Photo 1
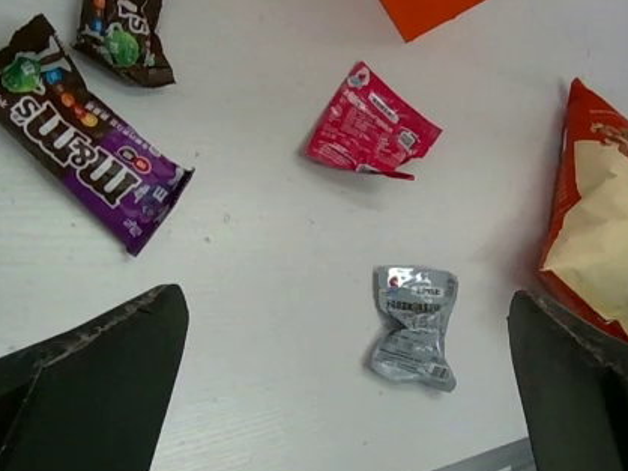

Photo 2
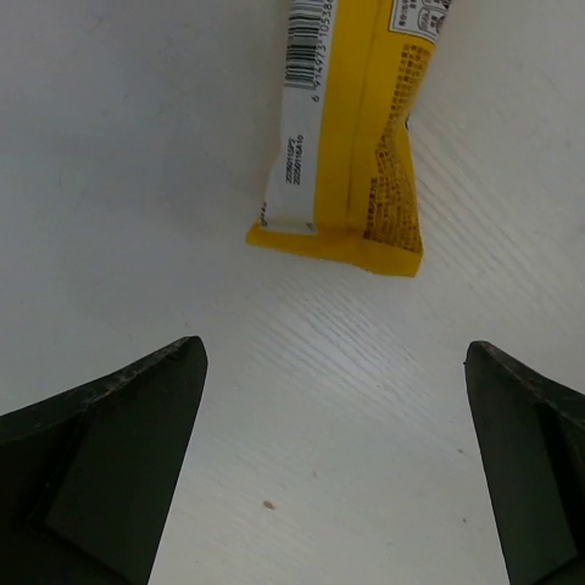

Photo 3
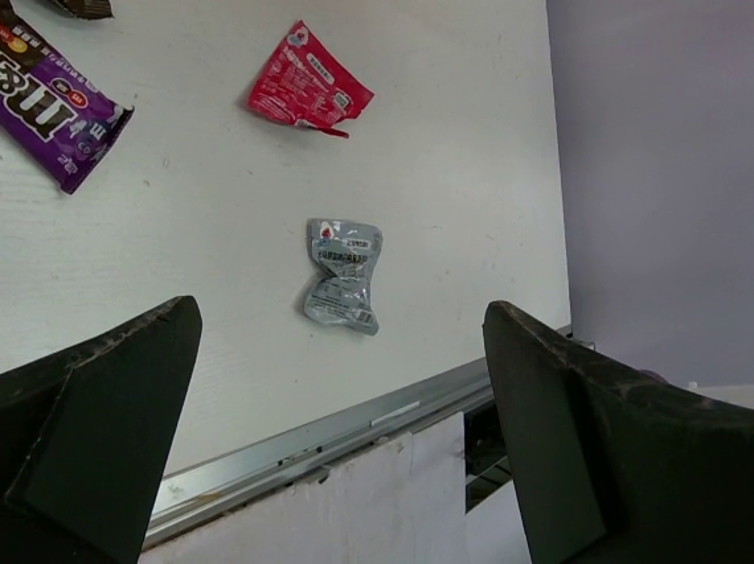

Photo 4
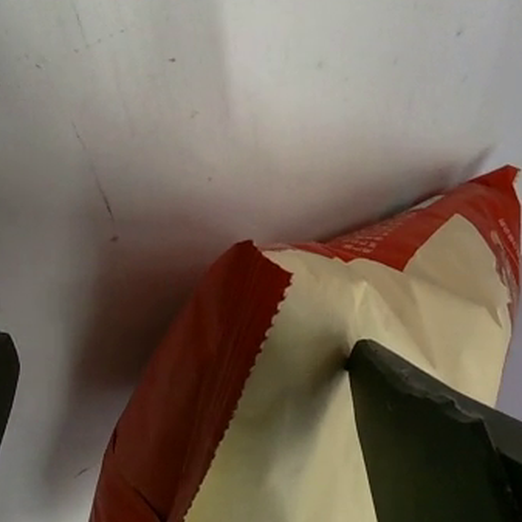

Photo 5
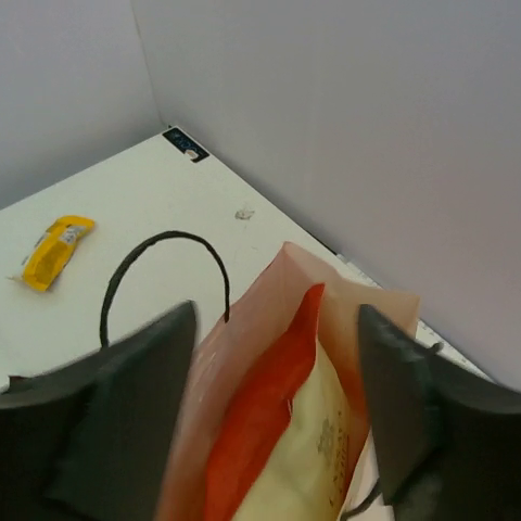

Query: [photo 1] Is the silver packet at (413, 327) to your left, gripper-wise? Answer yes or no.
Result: no
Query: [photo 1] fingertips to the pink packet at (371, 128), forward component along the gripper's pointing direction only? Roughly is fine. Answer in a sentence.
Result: The pink packet at (371, 128) is 273 millimetres ahead.
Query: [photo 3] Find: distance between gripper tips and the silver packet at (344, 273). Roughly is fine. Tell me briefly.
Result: About 281 millimetres from the silver packet at (344, 273).
